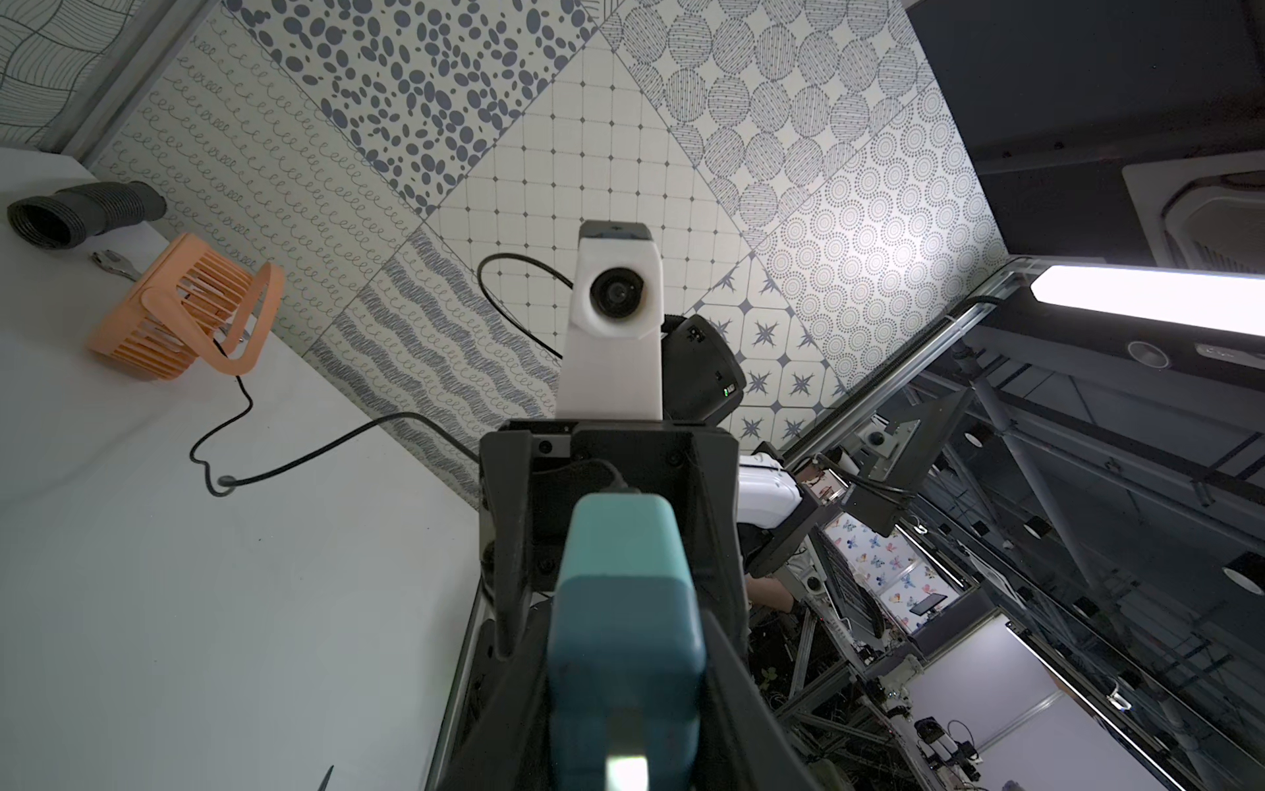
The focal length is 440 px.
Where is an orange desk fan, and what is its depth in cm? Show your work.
Pixel: (155, 333)
Edge pixels: (163, 378), (211, 248)
Size in pixels = sqrt((211 - 163)^2 + (378 - 248)^2) = 139 px
True size ≈ 12.6 cm
Distance from the camera = focal length * true size / size in pixels = 440 * 12.6 / 139 = 39.9 cm
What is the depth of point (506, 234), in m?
0.619
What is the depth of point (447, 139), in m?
0.575
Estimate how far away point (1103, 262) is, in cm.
57.2
